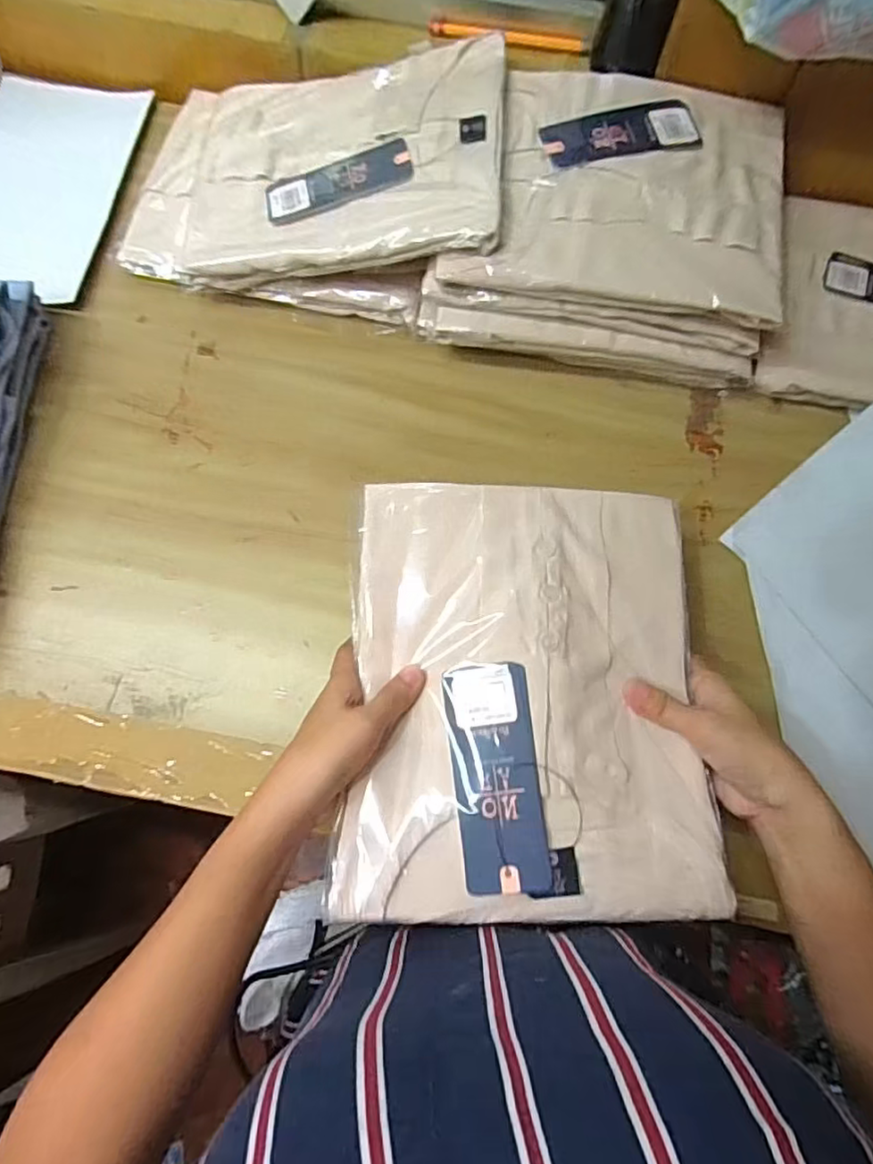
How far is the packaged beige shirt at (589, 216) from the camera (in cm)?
46.6
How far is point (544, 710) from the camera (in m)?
0.346
